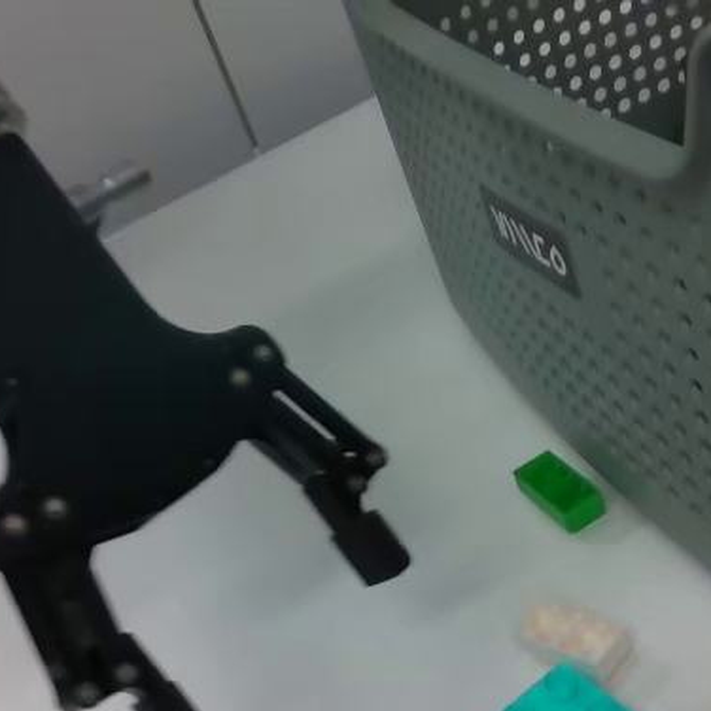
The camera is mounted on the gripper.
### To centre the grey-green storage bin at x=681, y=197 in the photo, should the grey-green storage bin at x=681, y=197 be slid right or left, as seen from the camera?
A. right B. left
B. left

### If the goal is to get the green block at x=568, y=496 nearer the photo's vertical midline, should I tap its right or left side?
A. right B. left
A. right

